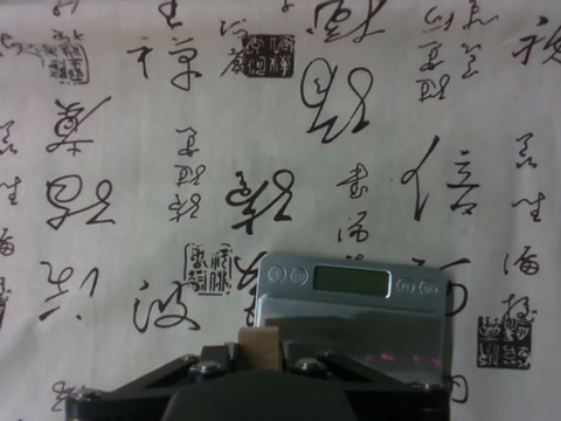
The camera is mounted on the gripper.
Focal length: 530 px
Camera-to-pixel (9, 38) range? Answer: approximately 28.4 centimetres
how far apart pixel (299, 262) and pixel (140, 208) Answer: approximately 9.8 centimetres
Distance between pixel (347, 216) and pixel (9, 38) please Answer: approximately 21.0 centimetres
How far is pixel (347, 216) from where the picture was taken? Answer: approximately 30.4 centimetres
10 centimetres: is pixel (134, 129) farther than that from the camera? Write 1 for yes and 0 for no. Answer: 1
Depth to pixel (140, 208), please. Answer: approximately 30.6 centimetres
